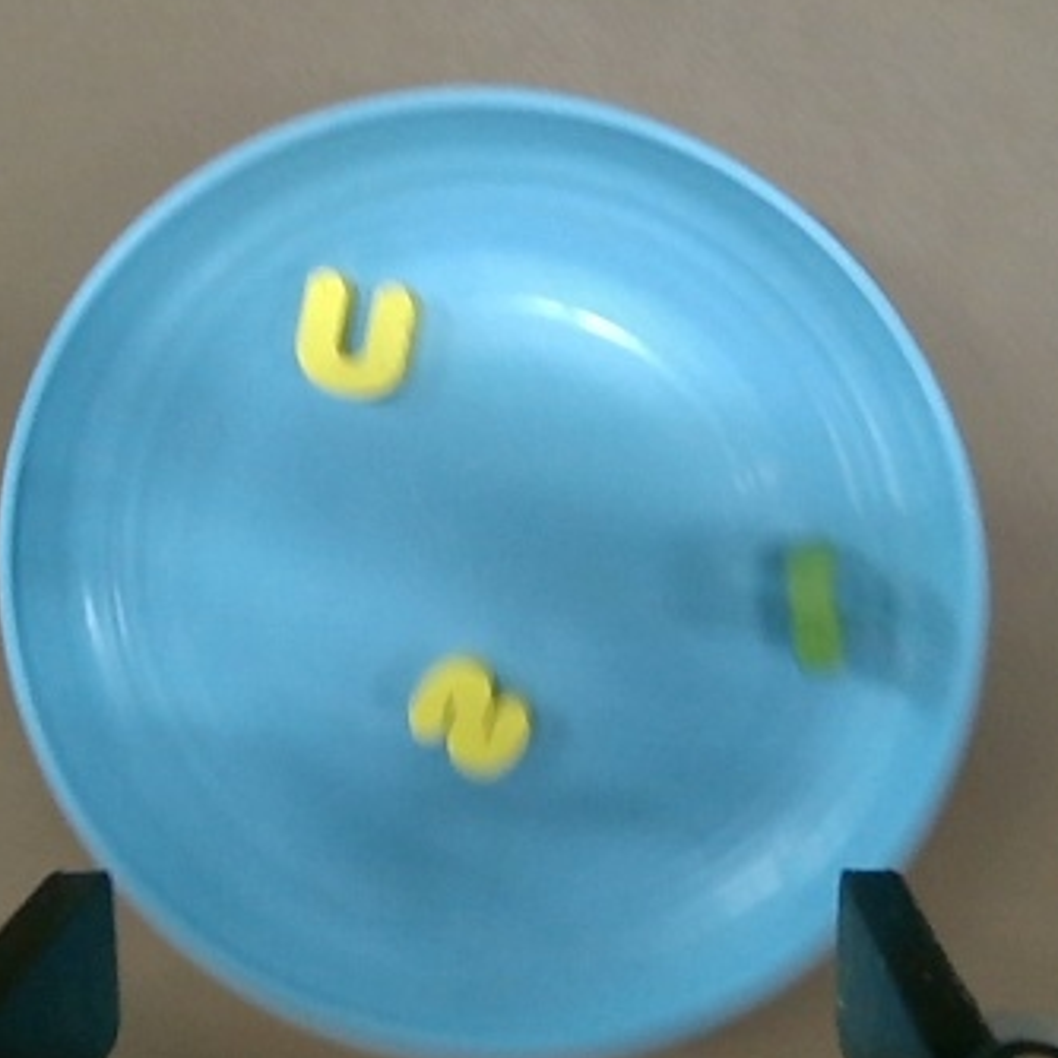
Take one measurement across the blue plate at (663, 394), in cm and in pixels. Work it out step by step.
Real span ≈ 19.7 cm
Opposite edges: (151, 914), (828, 237)
Span in pixels = sqrt((828 - 151)^2 + (914 - 237)^2) = 957 px
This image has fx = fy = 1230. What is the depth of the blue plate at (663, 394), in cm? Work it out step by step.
Distance = focal length * real span / span in pixels = 1230 * 19.7 / 957 = 25.3 cm
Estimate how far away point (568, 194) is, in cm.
24.9
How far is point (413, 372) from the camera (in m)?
0.26
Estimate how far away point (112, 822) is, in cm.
26.1
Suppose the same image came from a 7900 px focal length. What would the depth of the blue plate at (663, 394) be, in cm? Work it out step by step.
Distance = focal length * real span / span in pixels = 7900 * 19.7 / 957 = 162.6 cm
